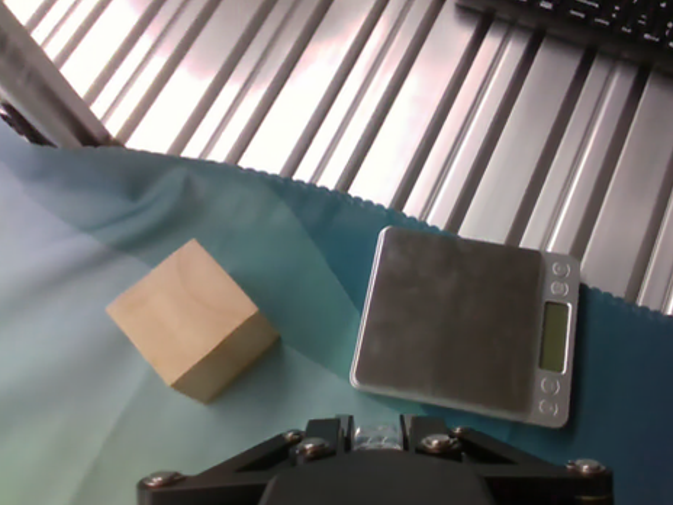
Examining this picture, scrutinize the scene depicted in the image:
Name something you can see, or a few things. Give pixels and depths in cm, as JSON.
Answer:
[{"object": "keyboard", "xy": [615, 25], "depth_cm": 44.1}, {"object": "wooden block", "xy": [192, 338], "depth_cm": 35.2}]

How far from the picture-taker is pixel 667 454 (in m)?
0.356

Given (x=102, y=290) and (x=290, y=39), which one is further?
(x=290, y=39)

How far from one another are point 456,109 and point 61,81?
0.819 feet

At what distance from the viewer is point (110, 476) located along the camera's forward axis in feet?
1.267

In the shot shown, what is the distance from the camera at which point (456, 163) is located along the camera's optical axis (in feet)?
1.447

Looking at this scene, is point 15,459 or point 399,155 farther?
point 399,155

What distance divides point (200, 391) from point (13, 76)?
0.192 metres

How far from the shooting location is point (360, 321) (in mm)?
404

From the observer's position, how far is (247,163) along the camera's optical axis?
45.8 cm

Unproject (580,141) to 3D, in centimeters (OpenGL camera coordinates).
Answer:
(16.7, 7.6, -43.8)

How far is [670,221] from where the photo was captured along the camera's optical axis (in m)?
0.410

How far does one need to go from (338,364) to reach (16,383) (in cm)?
19.4

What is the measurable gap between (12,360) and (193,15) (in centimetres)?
27.8

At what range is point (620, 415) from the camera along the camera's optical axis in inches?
14.44

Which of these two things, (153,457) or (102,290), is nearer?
(153,457)

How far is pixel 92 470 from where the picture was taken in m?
0.389

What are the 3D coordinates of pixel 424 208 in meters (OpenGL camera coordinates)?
(0.058, 0.029, -0.431)
